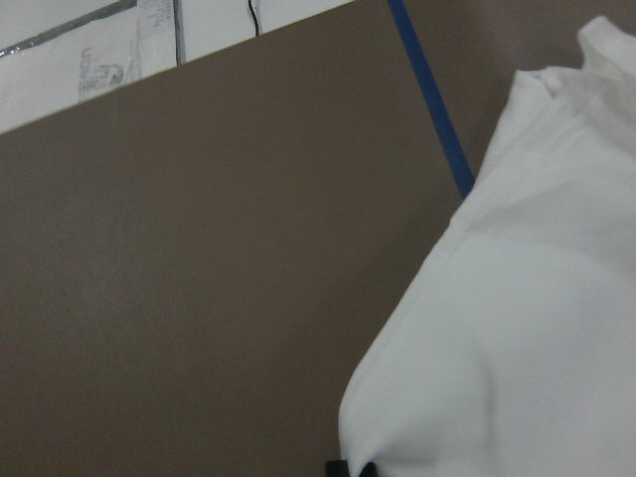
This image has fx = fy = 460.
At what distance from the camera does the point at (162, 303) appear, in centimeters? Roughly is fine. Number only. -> 28
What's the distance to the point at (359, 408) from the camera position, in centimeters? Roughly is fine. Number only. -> 19
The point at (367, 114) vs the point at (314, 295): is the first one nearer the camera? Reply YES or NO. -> NO
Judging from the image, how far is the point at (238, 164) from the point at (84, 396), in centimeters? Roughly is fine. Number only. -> 17
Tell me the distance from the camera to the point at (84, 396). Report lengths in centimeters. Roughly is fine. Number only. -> 27
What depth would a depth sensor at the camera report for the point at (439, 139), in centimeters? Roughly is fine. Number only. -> 28
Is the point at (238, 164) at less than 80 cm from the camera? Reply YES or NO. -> YES
